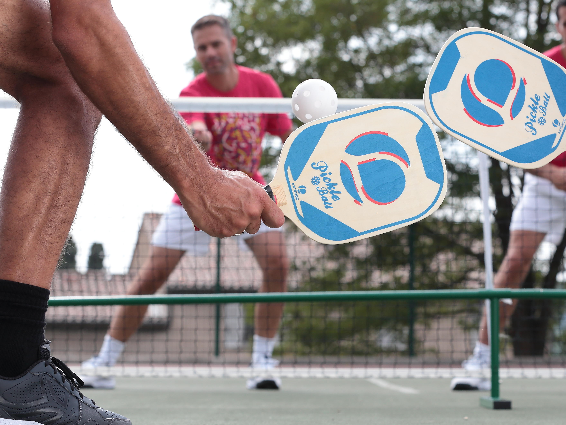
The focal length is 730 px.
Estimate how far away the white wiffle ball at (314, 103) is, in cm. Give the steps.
Opposite edges: (291, 100), (337, 100)
Actual size: about 14.0 cm
Size in pixels = 337 - 291 = 46 px
Depth = focal length * actual size / size in pixels = 730 * 14.0 / 46 = 222.2 cm
